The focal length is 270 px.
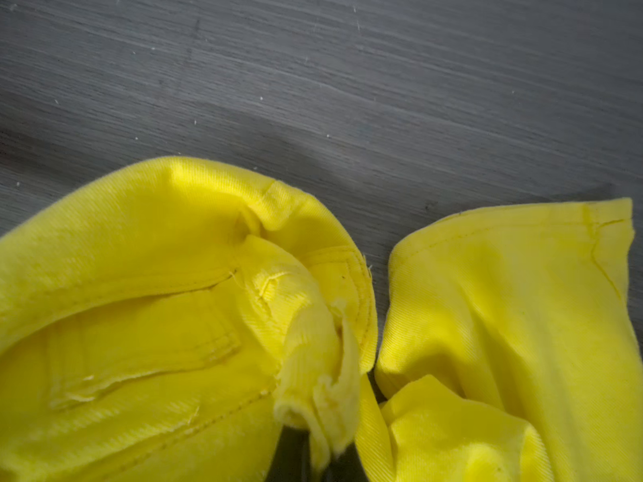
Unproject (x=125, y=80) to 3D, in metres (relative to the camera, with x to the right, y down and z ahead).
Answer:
(-0.141, -0.108, 0.194)

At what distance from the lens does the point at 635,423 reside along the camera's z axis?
0.143 meters

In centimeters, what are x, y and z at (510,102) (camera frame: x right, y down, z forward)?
(12.8, -8.7, 18.4)

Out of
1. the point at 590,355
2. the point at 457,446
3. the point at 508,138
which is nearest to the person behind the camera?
the point at 457,446

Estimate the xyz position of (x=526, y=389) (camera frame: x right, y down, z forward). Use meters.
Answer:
(0.111, 0.075, 0.146)

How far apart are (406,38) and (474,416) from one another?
8.62 inches

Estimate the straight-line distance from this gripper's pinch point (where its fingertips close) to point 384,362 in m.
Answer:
0.075

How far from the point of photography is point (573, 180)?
0.587 ft

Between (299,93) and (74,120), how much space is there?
16.4cm

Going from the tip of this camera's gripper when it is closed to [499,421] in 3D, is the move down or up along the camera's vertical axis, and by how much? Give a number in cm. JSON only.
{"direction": "down", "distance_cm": 2.8}

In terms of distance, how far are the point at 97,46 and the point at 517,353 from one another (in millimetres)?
335

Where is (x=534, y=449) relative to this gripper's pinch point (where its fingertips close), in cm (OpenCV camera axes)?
(10.0, 4.0, 3.2)

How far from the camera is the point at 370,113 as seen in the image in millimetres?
186

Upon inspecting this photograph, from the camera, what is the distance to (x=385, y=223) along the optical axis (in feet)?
0.597

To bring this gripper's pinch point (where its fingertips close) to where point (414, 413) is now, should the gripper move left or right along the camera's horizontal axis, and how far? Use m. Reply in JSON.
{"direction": "right", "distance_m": 0.049}

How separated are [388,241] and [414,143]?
0.213 feet

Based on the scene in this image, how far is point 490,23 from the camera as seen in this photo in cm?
18.8

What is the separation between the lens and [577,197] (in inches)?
7.01

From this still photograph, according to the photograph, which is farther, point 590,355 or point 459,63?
point 459,63

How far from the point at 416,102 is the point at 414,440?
0.619 feet

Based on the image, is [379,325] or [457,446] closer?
[457,446]

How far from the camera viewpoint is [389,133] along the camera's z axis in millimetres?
185

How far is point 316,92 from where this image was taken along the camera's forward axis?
0.617 feet

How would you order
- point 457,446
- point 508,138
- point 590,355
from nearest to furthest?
point 457,446
point 590,355
point 508,138

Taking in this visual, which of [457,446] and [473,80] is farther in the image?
[473,80]

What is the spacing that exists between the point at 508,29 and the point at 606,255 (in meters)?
0.151

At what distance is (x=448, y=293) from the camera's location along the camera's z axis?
0.158 metres
